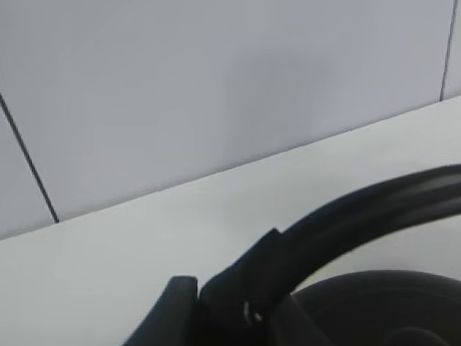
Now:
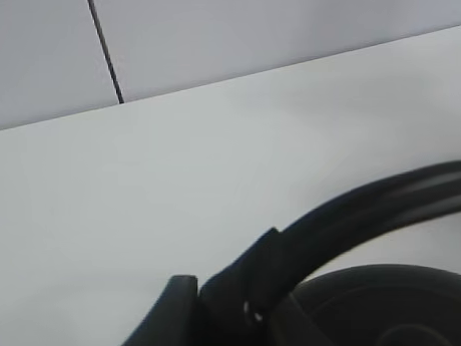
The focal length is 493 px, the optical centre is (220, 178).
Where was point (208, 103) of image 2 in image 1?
[144, 217]
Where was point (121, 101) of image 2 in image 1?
[57, 221]
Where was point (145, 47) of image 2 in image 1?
[78, 169]
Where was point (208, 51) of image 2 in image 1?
[141, 166]
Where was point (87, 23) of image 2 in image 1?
[17, 154]
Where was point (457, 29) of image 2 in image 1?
[371, 126]
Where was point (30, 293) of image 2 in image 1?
out of view
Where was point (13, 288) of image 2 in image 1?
out of view
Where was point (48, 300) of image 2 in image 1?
out of view
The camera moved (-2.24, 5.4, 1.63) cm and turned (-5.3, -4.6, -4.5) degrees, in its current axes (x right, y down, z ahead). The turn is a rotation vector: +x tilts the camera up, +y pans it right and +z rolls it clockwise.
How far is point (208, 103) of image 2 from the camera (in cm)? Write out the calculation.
In image 1: (144, 217)
Lens distortion: small
Corrected for the turn = (144, 217) rotated by (5.3, 4.6, 4.5) degrees = (183, 167)
Shift in y = 167 - 103 = 64 px
Pixels from centre = 167 - 178 = -11 px
Depth = (focal length * move down - pixels from centre * move ahead) / shift = (493 * 5.4 - (-11) * 1.63) / 64 = (2662.2 - (-17.93)) / 64 = 2680.13 / 64 = 41.9 cm
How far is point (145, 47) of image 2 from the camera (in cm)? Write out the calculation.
In image 1: (78, 169)
Lens distortion: small
Corrected for the turn = (78, 169) rotated by (5.3, 4.6, 4.5) degrees = (122, 114)
Shift in y = 114 - 47 = 67 px
Pixels from centre = 114 - 178 = -64 px
Depth = (focal length * move down - pixels from centre * move ahead) / shift = (493 * 5.4 - (-64) * 1.63) / 67 = (2662.2 - (-104.32)) / 67 = 2766.52 / 67 = 41.3 cm
